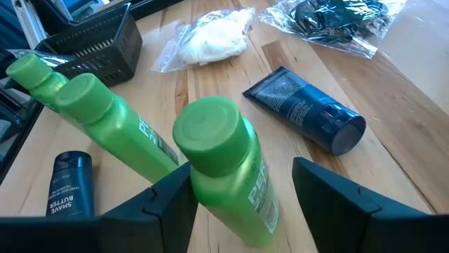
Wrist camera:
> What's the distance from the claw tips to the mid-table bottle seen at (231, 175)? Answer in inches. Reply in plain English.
Measured from the fingertips, the mid-table bottle seen at (231, 175) is 1.5 in away.
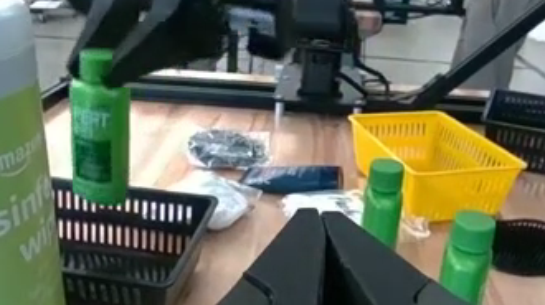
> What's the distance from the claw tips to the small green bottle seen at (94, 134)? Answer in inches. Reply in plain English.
Measured from the fingertips, the small green bottle seen at (94, 134) is 9.4 in away.
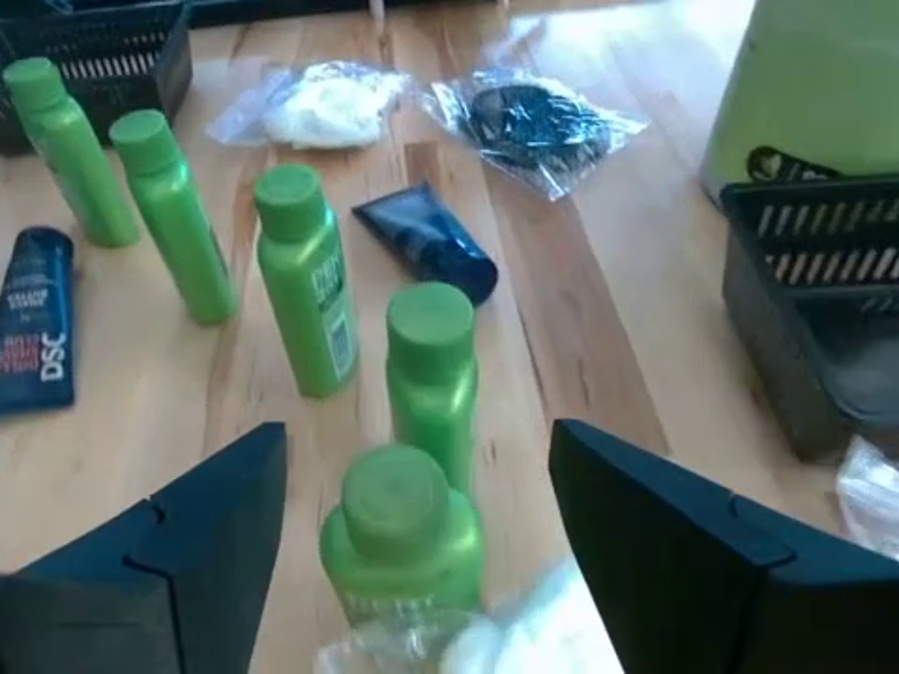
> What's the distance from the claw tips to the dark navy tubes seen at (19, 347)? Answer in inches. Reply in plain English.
Measured from the fingertips, the dark navy tubes seen at (19, 347) is 9.5 in away.
